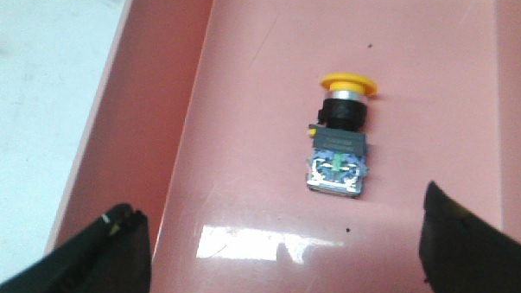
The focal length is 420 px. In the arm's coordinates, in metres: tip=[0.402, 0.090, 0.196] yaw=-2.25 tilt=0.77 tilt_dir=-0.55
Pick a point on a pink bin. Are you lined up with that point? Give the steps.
Pink bin: at (246, 9)
Spot straight below the gripper: (318, 269)
Offset right in the picture: about -0.047 m
Offset up in the picture: about 0.205 m
Picture right, in the arm's axes = (cos(yaw), sin(yaw)) = (cos(-2.25), sin(-2.25)) = (-0.628, -0.778)
Picture up, in the arm's axes = (-sin(yaw), cos(yaw)) = (0.778, -0.628)
Move = offset right * picture right + offset up * picture up = -0.047 * (-0.628, -0.778) + 0.205 * (0.778, -0.628) = (0.189, -0.092) m
New position = tip + move = (0.402, 0.090) + (0.189, -0.092) = (0.591, -0.002) m
Distance to move = sqrt(0.189^2 + (-0.092)^2) = 0.210 m
Lined up (within 0.02 m)? 0.210 >= 0.02, so no
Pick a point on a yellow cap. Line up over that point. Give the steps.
Yellow cap: at (339, 81)
Spot straight below the gripper: (318, 269)
Offset right in the picture: about 0.023 m
Offset up in the picture: about 0.116 m
Picture right, in the arm's axes = (cos(yaw), sin(yaw)) = (cos(-2.25), sin(-2.25)) = (-0.628, -0.778)
Picture up, in the arm's axes = (-sin(yaw), cos(yaw)) = (0.778, -0.628)
Move = offset right * picture right + offset up * picture up = 0.023 * (-0.628, -0.778) + 0.116 * (0.778, -0.628) = (0.076, -0.091) m
New position = tip + move = (0.402, 0.090) + (0.076, -0.091) = (0.478, -0.001) m
Distance to move = sqrt(0.076^2 + (-0.091)^2) = 0.119 m
Lined up to begin with (within 0.02 m)? 0.119 >= 0.02, so no
